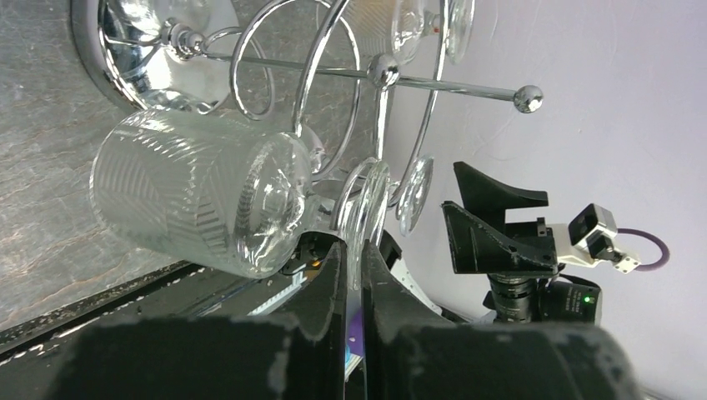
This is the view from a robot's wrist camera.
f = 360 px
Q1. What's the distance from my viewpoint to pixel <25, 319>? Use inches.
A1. The depth is 11.1 in.

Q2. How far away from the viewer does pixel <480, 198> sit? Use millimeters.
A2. Maybe 444 mm.

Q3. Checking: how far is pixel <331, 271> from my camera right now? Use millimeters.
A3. It's about 106 mm away.

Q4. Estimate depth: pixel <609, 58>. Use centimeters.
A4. The camera is 63.4 cm from pixel <609, 58>.

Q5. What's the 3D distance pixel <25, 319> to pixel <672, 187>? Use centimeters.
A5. Approximately 90.3 cm.

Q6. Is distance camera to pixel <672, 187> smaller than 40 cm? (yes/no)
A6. No

